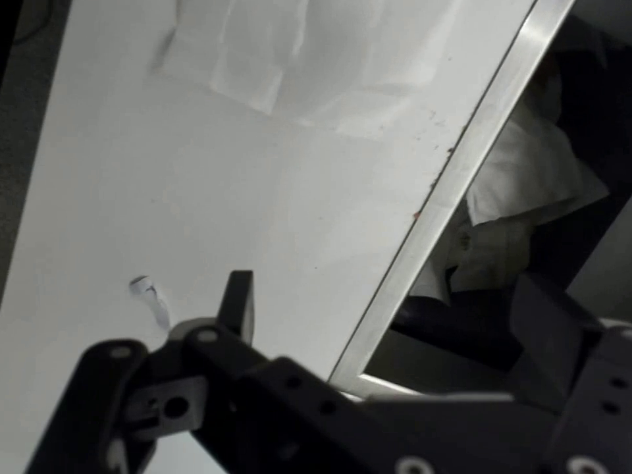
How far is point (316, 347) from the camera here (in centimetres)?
30.2

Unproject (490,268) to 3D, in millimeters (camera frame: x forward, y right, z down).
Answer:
(522, 185, 34)

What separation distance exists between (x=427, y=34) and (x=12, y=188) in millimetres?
1168

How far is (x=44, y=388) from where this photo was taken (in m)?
0.299

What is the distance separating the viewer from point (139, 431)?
101mm

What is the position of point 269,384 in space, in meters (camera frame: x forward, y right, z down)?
(0.090, -0.009, 0.028)

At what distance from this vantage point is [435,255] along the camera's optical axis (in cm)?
51.0

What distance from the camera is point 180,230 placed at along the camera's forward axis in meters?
0.268

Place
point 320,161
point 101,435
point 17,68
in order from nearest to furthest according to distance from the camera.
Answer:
point 101,435, point 320,161, point 17,68

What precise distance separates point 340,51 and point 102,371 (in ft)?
0.633

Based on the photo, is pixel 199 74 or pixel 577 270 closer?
pixel 199 74

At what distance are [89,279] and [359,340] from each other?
0.166 m

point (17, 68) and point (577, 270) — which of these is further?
point (17, 68)

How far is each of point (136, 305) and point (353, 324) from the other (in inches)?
5.18

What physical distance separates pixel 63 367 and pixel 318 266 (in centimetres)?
17.2

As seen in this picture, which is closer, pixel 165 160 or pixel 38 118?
pixel 165 160

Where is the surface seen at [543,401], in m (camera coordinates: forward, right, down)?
(0.363, 0.166, 0.121)

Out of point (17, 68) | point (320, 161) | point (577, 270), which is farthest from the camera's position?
point (17, 68)

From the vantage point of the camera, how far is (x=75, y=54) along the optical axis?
0.231 m

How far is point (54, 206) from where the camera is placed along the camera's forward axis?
0.257m

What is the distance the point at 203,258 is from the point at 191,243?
11 millimetres

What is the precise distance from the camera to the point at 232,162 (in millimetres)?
256

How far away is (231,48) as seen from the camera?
0.235 metres
